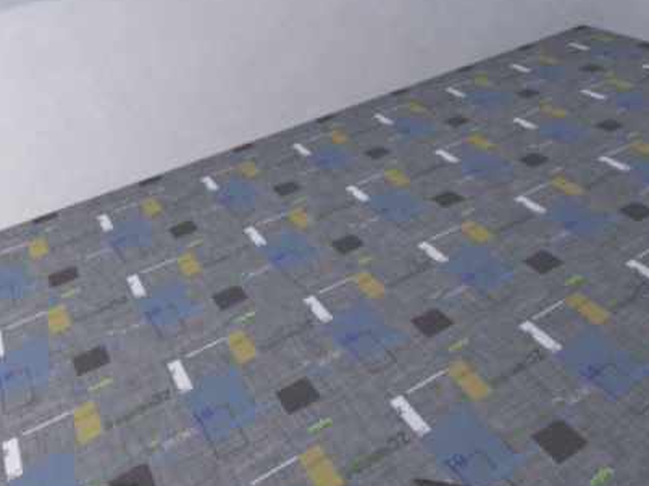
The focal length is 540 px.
Find the depth of point x=254, y=104. Use a full sentence. Answer: Point x=254, y=104 sits 984 mm from the camera.
If you measured from the camera, would point x=549, y=97 or point x=79, y=422 be closer? Use a full sentence. Answer: Out of point x=549, y=97 and point x=79, y=422, closest to the camera is point x=79, y=422.
Tell me whether point x=105, y=49 is closer to the camera than point x=611, y=328. Reply YES or NO. Answer: NO
